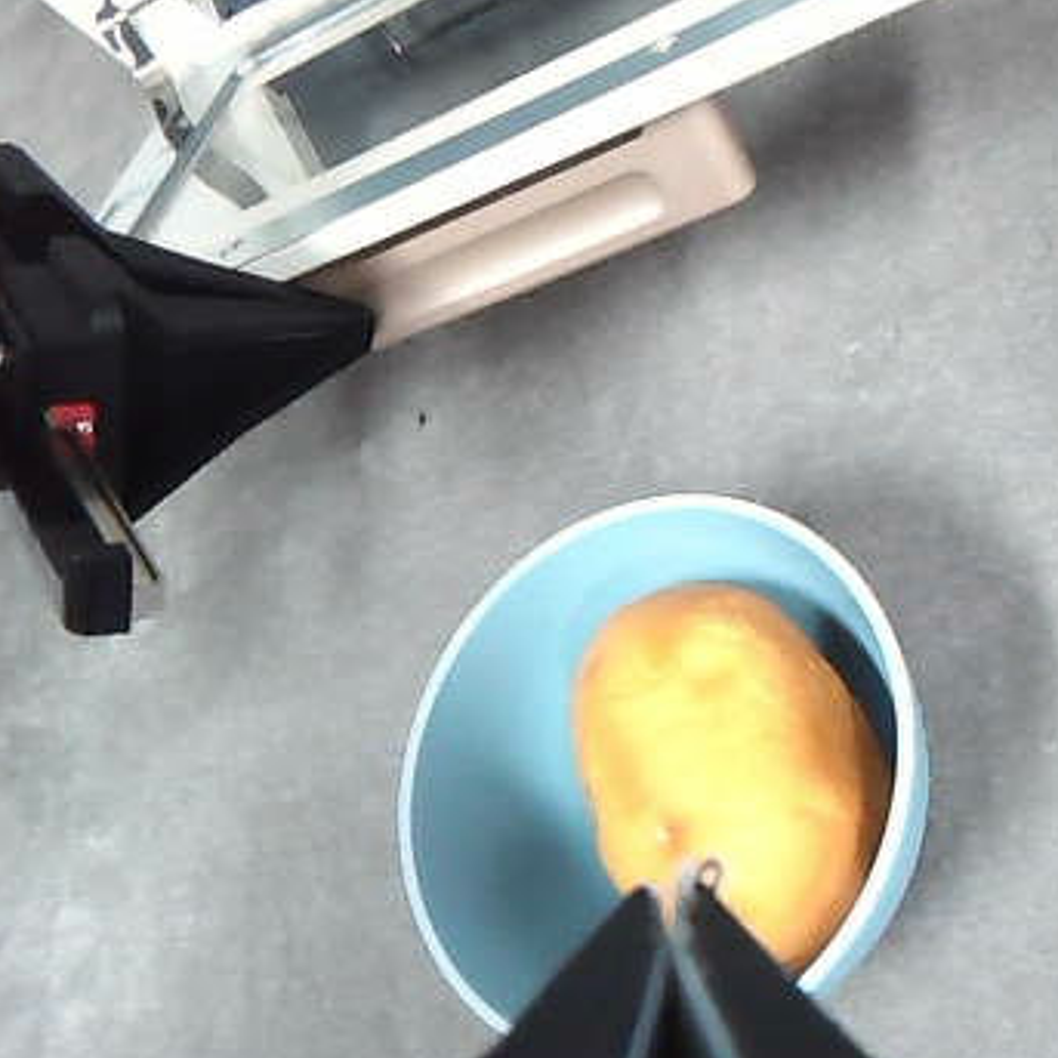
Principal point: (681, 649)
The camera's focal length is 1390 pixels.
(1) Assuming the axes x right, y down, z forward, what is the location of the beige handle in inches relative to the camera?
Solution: (-0.1, -4.5, 13.3)
